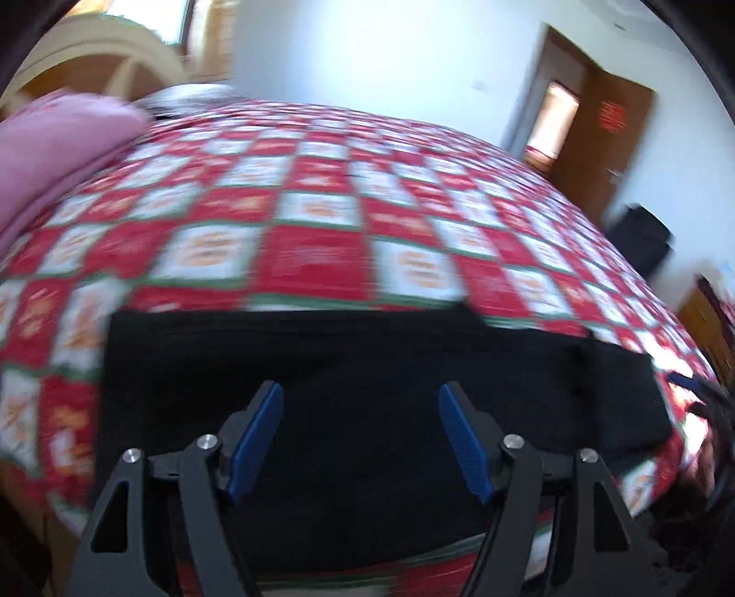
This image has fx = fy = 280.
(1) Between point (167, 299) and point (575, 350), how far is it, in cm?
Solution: 36.3 centimetres
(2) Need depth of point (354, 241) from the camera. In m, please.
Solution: 0.262 metres
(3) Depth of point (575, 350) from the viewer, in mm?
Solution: 218 millimetres
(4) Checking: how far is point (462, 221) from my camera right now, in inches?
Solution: 15.0 inches
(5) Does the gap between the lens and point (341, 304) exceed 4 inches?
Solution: yes
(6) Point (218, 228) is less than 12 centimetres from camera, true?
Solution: no
